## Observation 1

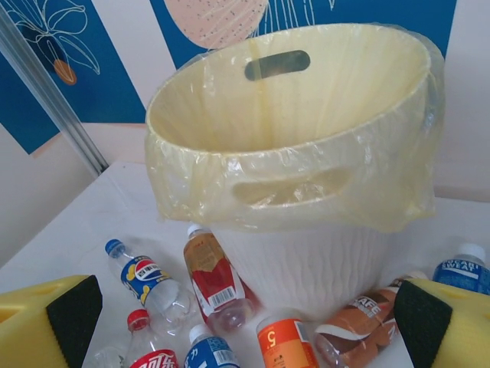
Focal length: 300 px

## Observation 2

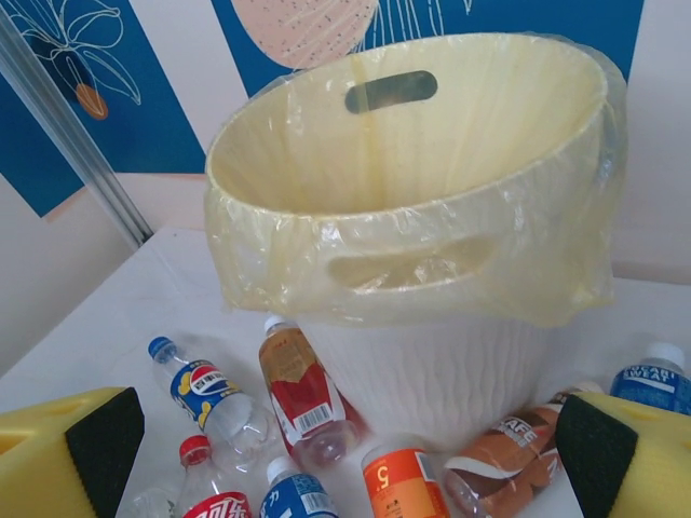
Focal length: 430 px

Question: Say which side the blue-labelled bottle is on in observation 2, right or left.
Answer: left

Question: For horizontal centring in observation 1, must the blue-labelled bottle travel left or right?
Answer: right

